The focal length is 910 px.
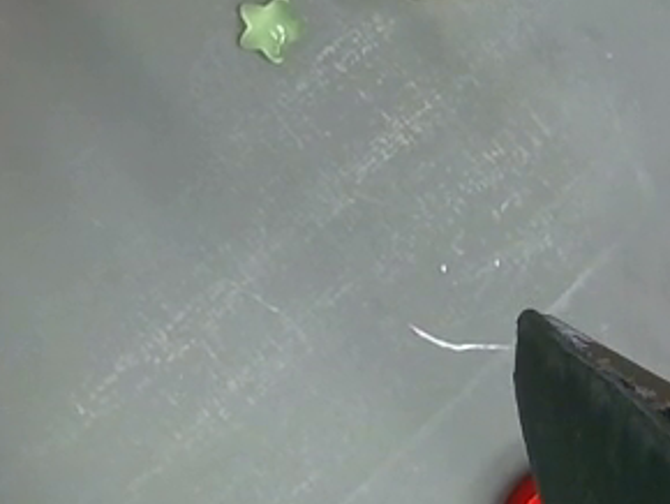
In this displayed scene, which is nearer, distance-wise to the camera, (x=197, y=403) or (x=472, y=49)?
(x=197, y=403)

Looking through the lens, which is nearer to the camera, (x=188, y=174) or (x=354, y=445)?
(x=188, y=174)

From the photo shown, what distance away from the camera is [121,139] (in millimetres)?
283

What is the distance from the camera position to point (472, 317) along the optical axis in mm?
335

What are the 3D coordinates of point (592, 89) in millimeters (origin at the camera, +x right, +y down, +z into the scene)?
(94, -60, 341)

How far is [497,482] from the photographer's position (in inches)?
13.64

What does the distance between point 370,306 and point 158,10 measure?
0.12 meters

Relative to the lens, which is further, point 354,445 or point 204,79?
point 354,445

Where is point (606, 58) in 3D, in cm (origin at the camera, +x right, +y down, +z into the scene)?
(9.9, -7.1, 34.2)

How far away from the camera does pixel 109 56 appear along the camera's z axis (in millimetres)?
278

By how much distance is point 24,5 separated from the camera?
26.7 cm

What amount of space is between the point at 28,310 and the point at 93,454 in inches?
2.06

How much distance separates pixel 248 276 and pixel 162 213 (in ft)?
0.12

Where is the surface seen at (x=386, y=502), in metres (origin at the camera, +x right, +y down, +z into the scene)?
(0.018, 0.090, 0.331)

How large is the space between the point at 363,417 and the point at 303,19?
13.9 centimetres

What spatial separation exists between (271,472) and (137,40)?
15.3 centimetres

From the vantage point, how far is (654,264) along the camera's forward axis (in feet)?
1.18

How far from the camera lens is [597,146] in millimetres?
345

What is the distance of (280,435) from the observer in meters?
0.31

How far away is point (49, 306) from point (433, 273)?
0.13m

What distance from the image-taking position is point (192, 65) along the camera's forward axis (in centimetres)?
28.8

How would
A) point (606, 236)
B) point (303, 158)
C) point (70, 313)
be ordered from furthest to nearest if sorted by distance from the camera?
1. point (606, 236)
2. point (303, 158)
3. point (70, 313)

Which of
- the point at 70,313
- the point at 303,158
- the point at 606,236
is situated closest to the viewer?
the point at 70,313
